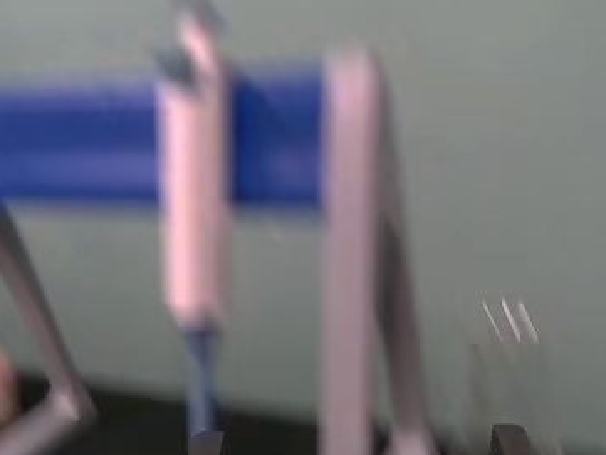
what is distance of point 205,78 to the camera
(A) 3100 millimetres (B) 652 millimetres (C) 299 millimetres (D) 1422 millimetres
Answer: C
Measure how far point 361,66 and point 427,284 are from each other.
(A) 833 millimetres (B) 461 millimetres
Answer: B
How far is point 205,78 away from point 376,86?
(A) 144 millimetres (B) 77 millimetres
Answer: B
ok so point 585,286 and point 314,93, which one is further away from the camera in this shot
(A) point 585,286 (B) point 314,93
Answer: A
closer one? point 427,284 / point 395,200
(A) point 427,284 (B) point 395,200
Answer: B
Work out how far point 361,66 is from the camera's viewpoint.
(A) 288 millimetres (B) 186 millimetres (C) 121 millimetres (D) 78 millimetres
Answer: A
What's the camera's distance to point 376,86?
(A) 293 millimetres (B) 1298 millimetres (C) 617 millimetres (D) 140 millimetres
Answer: A
